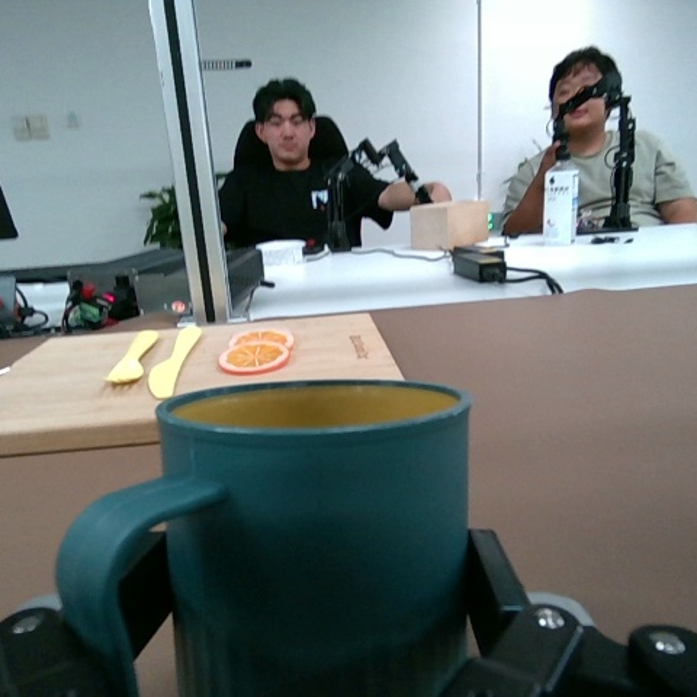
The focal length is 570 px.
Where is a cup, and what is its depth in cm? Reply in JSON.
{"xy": [311, 500], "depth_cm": 10.4}
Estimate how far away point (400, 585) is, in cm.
11.1
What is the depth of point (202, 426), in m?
0.11
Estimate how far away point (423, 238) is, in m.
1.24
